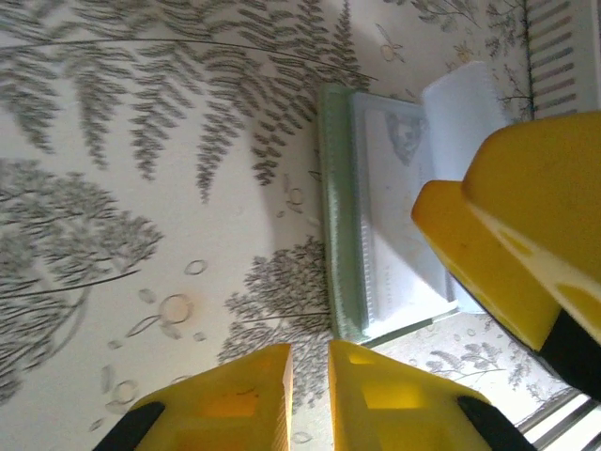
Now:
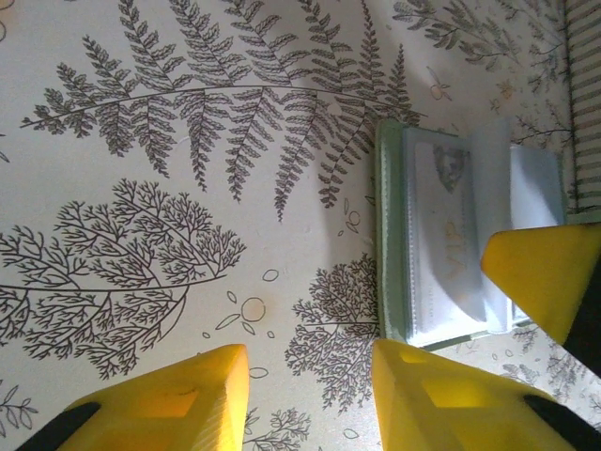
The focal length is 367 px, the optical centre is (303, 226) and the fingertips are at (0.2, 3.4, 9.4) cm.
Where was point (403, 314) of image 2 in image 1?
[357, 303]
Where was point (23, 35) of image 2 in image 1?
out of view
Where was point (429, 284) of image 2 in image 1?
[385, 267]
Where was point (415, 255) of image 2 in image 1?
[368, 236]
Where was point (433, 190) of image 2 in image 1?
[387, 163]
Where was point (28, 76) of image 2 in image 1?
out of view
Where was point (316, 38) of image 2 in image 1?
out of view
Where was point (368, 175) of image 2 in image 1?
[312, 146]
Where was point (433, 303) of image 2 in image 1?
[390, 287]
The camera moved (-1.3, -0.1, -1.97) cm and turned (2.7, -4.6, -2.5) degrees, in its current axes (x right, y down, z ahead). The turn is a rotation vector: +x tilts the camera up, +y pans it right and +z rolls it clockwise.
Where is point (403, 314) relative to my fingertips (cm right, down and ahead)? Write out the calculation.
Match in image 1: (357, 303)
Lens distortion: small
Corrected for the turn = (357, 303) rotated by (-2.7, 4.6, 2.5) degrees = (384, 326)
Shift in x = 384 - 403 = -19 px
Pixels from centre = 384 - 303 = 81 px
Depth = (focal length * move right - pixels from centre * move ahead) / shift = (367 * (-1.3) - 81 * (-1.97)) / (-19) = (-477.1 - (-159.57)) / (-19) = -317.53 / (-19) = 16.7 cm
Right of the camera = (x - centre x) * depth / focal length = (403 - 303) * 16.7 / 367 = 4.6 cm
Down from the camera = (y - centre y) * depth / focal length = (314 - 226) * 16.7 / 367 = 4.0 cm
Offset = (right, down, depth) - fingertips = (4.6, 4.0, 16.7) - (0.2, 3.4, 9.4) = (4.4, 0.6, 7.3) cm
Between the fingers? no
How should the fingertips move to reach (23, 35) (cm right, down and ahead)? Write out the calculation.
Match in image 1: out of view, so can't triangulate
Depth by eye: about 10.4 cm
Right of the camera = (x - centre x) * depth / focal length = (23 - 303) * 10.4 / 367 = -7.9 cm
Down from the camera = (y - centre y) * depth / focal length = (35 - 226) * 10.4 / 367 = -5.4 cm
Offset = (right, down, depth) - fingertips = (-7.9, -5.4, 10.4) - (0.2, 3.4, 9.4) = (-8.1, -8.8, 1.0) cm
Between the fingers? no
